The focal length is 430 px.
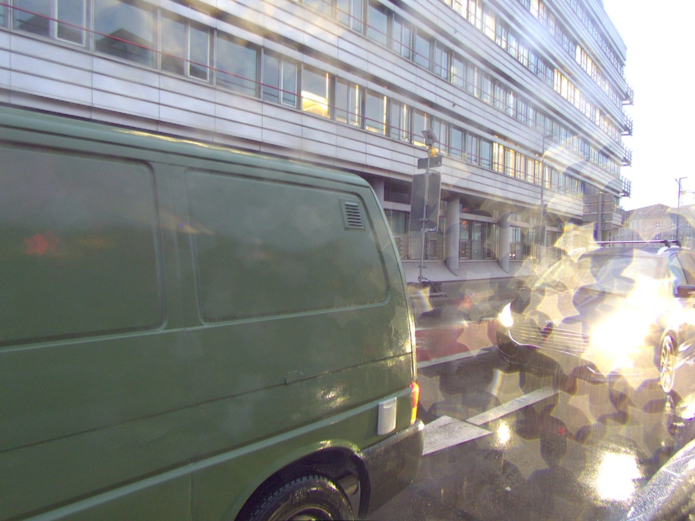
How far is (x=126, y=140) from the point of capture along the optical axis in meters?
1.27

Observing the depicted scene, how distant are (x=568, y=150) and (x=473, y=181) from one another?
1414 centimetres

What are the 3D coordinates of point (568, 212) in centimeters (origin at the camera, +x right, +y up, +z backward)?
(1605, 337, -3208)

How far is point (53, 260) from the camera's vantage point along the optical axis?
1146 millimetres

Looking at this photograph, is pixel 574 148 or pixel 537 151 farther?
pixel 574 148

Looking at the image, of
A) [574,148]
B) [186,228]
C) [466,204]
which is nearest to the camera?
[186,228]

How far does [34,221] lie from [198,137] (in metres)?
0.67

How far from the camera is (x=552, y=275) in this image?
265 inches

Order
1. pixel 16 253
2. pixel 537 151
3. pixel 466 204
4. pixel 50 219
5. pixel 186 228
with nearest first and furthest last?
1. pixel 16 253
2. pixel 50 219
3. pixel 186 228
4. pixel 466 204
5. pixel 537 151

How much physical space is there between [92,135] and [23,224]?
1.05ft

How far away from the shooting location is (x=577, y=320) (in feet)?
16.4

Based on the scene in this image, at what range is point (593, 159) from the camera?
1420 inches

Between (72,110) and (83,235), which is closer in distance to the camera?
(83,235)

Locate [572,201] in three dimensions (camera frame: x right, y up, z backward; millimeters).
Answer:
(16323, 4149, -32112)

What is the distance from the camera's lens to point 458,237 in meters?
21.5

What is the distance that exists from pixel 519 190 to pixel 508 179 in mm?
1629

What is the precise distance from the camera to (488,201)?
25598 millimetres

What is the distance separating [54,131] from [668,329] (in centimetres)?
579

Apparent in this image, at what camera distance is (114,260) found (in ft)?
3.79

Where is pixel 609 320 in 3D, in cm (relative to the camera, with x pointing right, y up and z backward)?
(281, -62, -478)

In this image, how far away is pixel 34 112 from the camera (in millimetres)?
1185

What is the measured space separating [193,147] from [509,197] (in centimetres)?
2539

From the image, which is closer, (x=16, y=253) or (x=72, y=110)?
(x=16, y=253)
